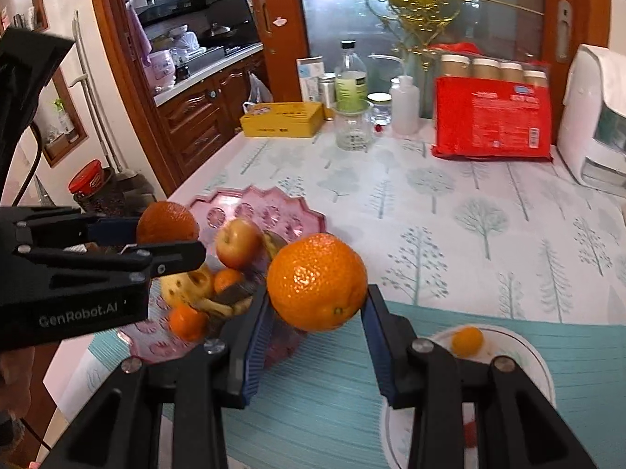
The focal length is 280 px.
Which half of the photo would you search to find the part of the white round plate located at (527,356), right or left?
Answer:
Right
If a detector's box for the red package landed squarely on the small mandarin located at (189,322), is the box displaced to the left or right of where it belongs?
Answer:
Left
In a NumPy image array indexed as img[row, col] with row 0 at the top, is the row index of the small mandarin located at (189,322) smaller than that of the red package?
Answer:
No
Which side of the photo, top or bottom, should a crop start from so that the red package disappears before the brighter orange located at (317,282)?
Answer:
Top
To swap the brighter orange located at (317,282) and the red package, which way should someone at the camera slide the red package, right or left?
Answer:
Left
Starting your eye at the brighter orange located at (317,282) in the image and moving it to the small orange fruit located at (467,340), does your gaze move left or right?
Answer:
Right
